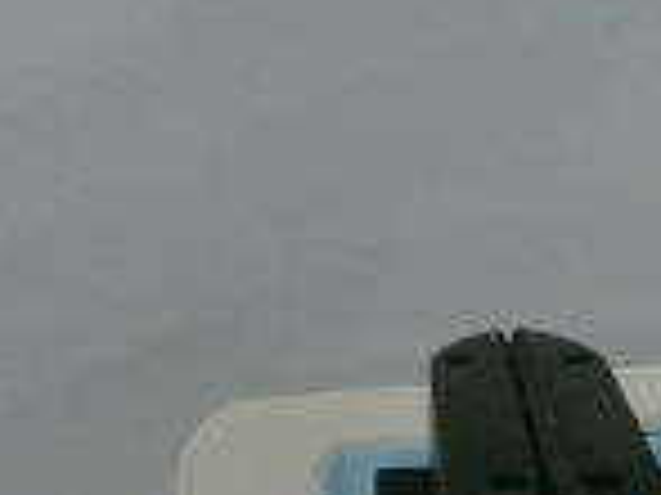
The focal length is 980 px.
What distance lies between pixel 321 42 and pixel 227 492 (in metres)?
0.10

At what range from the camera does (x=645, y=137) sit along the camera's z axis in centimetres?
18.3

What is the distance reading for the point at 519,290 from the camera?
177mm

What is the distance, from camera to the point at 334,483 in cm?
14.0

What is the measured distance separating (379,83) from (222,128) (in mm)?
33

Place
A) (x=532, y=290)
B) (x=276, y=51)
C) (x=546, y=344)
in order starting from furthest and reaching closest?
1. (x=276, y=51)
2. (x=532, y=290)
3. (x=546, y=344)

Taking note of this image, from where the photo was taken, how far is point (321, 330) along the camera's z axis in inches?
7.15

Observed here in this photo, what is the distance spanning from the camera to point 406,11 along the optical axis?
20.3 cm

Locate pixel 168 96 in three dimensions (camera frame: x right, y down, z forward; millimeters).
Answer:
(-32, -30, 207)

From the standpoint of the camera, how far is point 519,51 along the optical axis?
195 mm

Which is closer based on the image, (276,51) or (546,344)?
(546,344)

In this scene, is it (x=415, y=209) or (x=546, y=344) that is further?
(x=415, y=209)

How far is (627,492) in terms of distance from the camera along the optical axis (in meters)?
0.07

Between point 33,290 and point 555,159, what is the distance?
10.4 cm

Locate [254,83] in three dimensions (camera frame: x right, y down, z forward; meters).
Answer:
(-0.015, -0.033, 0.204)

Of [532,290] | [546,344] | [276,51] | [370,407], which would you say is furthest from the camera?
[276,51]

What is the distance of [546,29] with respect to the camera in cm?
19.5

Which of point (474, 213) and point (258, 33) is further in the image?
point (258, 33)

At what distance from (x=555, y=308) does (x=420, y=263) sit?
2.6cm

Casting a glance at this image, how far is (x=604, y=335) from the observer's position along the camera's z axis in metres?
0.17

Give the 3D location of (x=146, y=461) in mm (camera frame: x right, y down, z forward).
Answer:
(-33, 39, 179)

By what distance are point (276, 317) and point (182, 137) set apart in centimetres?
4.4

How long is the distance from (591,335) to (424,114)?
0.06m
